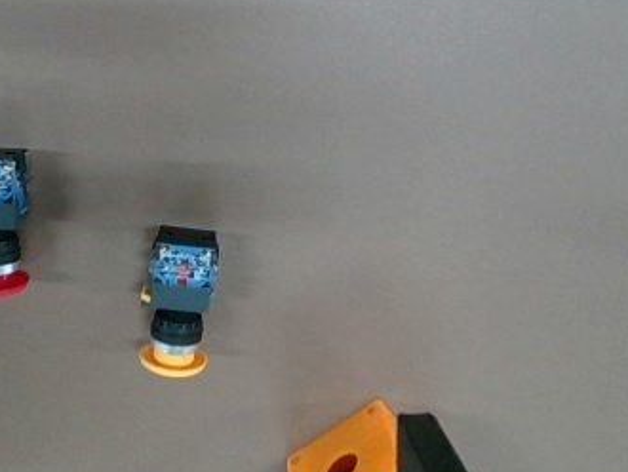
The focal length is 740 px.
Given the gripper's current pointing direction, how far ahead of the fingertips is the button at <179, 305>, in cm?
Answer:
~23.6 centimetres
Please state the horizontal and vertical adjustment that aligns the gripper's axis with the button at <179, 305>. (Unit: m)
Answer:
Left by 0.014 metres, then down by 0.047 metres
